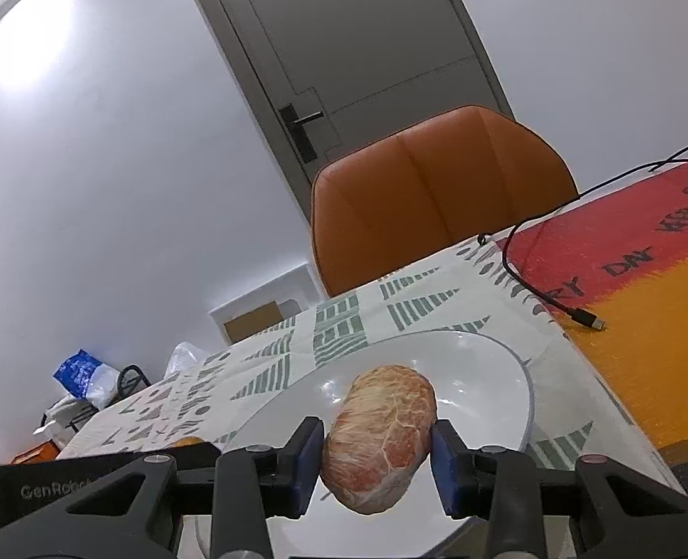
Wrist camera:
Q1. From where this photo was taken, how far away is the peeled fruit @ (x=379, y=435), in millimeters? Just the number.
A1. 115

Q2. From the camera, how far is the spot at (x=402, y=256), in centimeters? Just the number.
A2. 79.5

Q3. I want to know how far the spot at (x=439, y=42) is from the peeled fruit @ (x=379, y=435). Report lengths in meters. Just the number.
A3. 1.742

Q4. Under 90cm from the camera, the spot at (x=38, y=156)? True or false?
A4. false

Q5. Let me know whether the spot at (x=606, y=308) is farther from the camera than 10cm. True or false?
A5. true

